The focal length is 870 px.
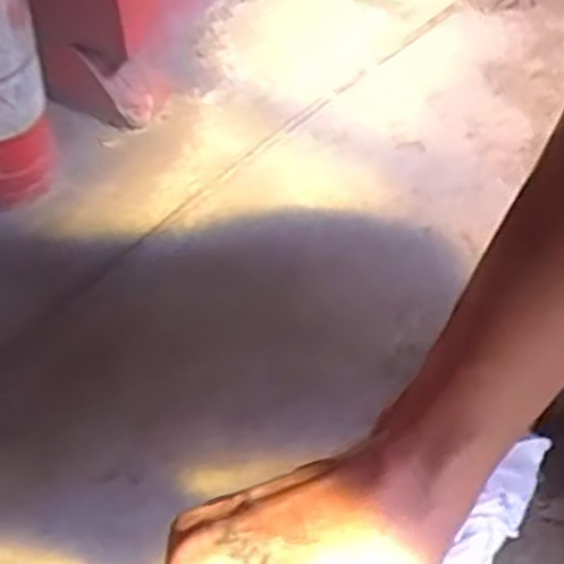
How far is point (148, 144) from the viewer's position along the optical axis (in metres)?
1.21

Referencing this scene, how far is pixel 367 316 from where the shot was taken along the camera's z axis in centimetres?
105.2

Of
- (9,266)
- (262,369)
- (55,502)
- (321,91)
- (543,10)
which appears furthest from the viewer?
(543,10)

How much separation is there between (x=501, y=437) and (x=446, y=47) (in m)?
1.14

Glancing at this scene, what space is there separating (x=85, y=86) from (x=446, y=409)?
0.96 meters

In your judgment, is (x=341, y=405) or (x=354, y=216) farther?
(x=354, y=216)

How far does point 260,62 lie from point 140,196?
11.12 inches

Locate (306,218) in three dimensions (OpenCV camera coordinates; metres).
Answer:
(0.036, -0.082, 1.163)

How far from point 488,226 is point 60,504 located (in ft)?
2.11

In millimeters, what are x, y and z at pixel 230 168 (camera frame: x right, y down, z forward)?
(-65, -149, 1190)

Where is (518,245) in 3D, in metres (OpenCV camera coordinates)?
(0.086, -0.013, 0.311)

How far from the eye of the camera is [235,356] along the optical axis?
1.00m

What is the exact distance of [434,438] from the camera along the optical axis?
29.7cm

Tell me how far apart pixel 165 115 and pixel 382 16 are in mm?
406

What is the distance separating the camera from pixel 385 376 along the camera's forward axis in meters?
1.01

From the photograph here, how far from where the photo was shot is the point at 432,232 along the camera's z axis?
1151 mm

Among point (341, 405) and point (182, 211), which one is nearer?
point (341, 405)

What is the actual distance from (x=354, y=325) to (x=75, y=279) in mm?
363

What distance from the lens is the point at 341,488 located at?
29.7cm

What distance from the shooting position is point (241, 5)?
1363 millimetres

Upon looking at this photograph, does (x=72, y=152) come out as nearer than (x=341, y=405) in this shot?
No

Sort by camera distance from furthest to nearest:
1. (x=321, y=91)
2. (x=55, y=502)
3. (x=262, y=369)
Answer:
(x=321, y=91)
(x=262, y=369)
(x=55, y=502)

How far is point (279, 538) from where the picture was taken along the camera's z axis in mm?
284
